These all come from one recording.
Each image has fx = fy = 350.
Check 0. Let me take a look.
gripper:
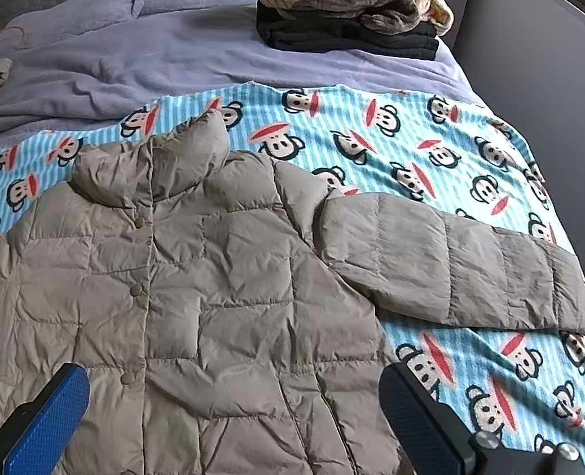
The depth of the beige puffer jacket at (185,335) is 336 mm.
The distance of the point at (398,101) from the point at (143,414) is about 659 mm.
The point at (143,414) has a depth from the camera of 280 mm.
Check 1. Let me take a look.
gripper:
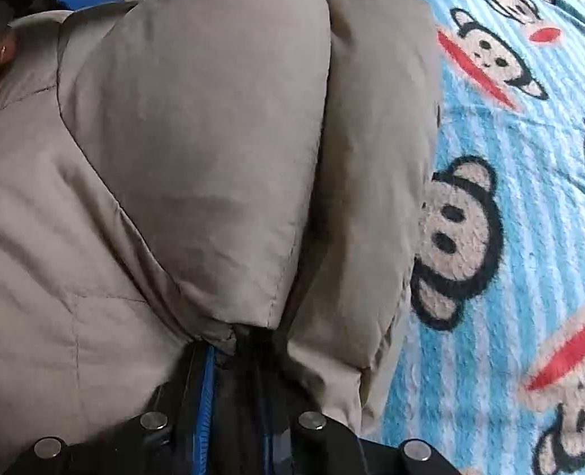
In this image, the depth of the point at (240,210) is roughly 91 mm.
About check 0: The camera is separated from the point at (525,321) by 390 mm.
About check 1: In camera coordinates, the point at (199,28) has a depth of 90 mm.
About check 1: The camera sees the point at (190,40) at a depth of 89 mm.
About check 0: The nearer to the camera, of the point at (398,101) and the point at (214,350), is the point at (214,350).
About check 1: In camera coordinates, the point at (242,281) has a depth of 92 mm.
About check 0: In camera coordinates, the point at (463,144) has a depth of 574 mm.
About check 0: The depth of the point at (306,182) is 458 mm.
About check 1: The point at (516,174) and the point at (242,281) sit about 169 mm from each other.
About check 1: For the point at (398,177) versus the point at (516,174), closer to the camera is the point at (398,177).
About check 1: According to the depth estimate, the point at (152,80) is 89 mm from the camera.
